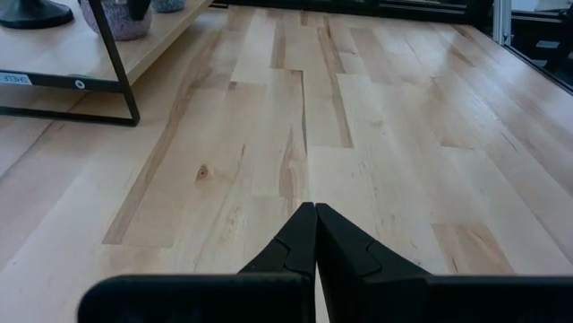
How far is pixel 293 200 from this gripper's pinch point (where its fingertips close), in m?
0.107

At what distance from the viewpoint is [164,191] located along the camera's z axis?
21.2cm

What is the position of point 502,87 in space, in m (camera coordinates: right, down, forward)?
(0.290, -0.104, 0.389)

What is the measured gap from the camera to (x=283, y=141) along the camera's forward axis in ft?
0.875

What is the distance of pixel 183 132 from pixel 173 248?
12.1 cm

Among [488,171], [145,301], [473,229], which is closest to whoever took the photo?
[145,301]

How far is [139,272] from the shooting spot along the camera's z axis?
6.55 inches

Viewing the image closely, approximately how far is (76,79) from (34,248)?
5.49 inches

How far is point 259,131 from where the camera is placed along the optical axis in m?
0.275

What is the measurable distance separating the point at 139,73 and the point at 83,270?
18.1 cm

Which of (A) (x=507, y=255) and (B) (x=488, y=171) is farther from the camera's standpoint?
(B) (x=488, y=171)

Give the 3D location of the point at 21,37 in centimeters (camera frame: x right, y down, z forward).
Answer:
(-26.5, -12.5, 28.4)

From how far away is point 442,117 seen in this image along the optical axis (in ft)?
1.054

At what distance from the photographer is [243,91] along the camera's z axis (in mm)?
329

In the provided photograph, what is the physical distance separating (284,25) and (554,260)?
1.556 feet

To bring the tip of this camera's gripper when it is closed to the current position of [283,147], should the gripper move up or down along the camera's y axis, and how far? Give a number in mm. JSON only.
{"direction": "up", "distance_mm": 34}

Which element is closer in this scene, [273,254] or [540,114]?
[273,254]

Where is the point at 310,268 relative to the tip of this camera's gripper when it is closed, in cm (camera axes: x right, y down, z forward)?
(-0.6, 0.3, -4.9)

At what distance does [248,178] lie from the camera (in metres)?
0.229

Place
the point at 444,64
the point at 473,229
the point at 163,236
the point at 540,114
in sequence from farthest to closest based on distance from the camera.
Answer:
the point at 444,64, the point at 540,114, the point at 473,229, the point at 163,236

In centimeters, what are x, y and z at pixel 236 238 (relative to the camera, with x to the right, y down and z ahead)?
(-3.4, 4.8, 18.9)

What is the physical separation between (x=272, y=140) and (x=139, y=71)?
141 millimetres

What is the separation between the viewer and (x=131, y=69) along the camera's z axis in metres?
0.255

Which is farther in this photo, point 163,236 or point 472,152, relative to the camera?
point 472,152

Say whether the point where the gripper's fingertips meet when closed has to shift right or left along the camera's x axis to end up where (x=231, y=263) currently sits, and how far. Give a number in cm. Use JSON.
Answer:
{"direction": "left", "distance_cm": 4.5}

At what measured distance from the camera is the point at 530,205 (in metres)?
0.232

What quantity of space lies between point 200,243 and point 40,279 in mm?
86
